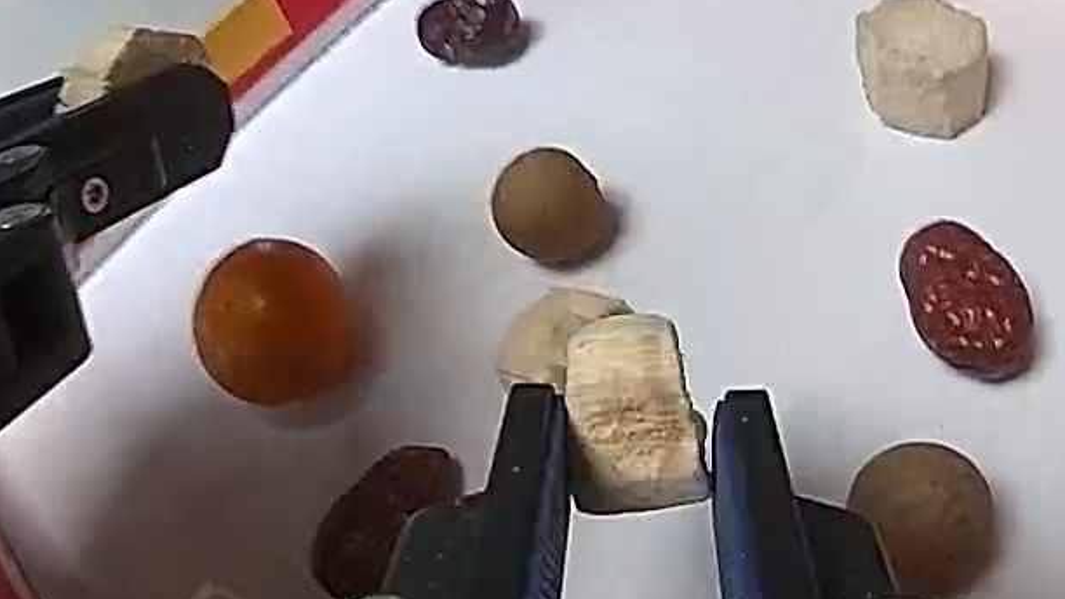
1. An instruction says 'move ___ from the orange fruit @ (274, 317) to reach the similar pale chunk' in the camera's view. Which word would make it wrong, left or right? Return JSON.
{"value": "left"}
2. If the similar pale chunk were picked up and set down right beside the orange fruit @ (274, 317), would it have moved mostly toward the camera or away from the camera? Return JSON.
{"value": "away from the camera"}
3. Which side should I shove the orange fruit @ (274, 317) from, right or left, so it slides out of the frame across the closer side edge? Return JSON.
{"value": "right"}
4. Suppose the similar pale chunk stays put and the dark red date gets nudged away from it. Seen from the camera, does the dark red date slide left or right? Return JSON.
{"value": "left"}
5. Suppose a haze effect is added that grows stronger toward the top of the picture; which of the dark red date or the brown ball looks hazier? Return JSON.
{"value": "the dark red date"}
6. If the similar pale chunk and the brown ball were slid sideways until both sat on one line of sight from the camera, which would be hidden behind the other, the similar pale chunk or the brown ball? Return JSON.
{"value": "the brown ball"}
